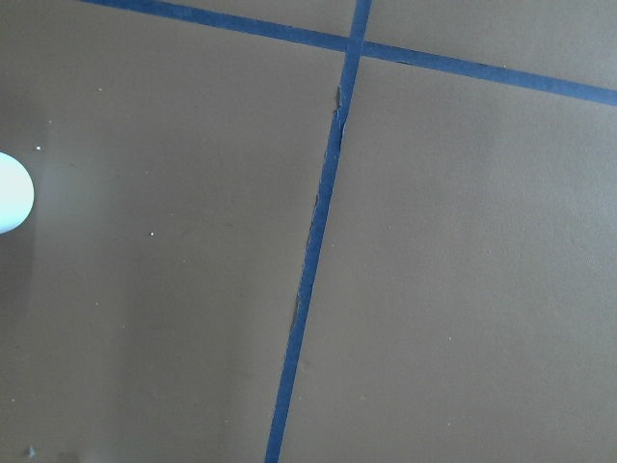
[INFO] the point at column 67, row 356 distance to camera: 326 millimeters
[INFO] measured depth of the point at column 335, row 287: 322 millimeters
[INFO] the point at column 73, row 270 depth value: 322 millimeters
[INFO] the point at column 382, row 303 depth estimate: 322 millimeters
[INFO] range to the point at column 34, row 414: 330 millimeters
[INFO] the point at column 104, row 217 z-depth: 319 millimeters
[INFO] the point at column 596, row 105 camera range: 311 millimeters
